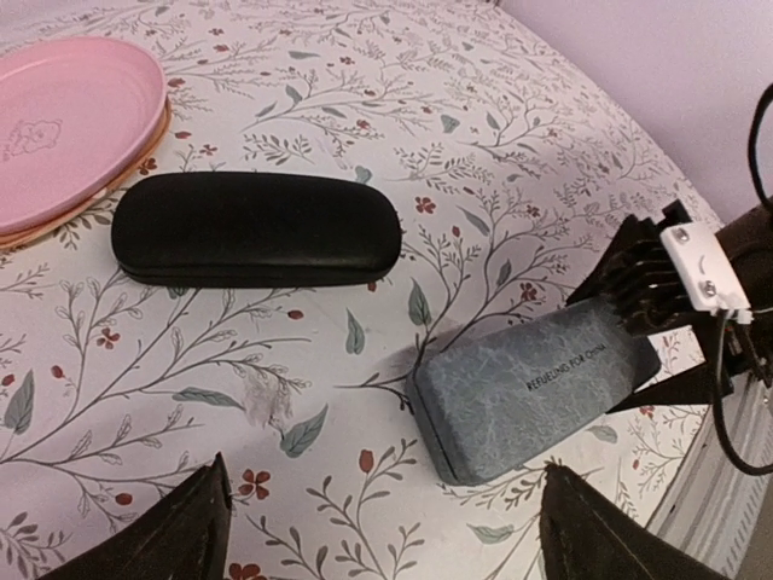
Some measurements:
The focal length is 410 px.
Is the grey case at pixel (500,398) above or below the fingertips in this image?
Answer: above
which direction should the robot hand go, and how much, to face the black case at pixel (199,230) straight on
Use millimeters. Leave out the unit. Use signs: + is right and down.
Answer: [-91, -30]
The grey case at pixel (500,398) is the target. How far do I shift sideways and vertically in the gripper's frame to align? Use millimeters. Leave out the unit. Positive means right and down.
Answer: [55, 42]
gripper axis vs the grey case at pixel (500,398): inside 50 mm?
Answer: no
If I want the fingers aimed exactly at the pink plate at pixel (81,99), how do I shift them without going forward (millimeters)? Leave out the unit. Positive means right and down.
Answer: [-222, -112]
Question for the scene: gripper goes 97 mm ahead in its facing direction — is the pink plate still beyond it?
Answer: yes
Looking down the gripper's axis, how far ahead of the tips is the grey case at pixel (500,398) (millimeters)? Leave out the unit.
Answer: 82
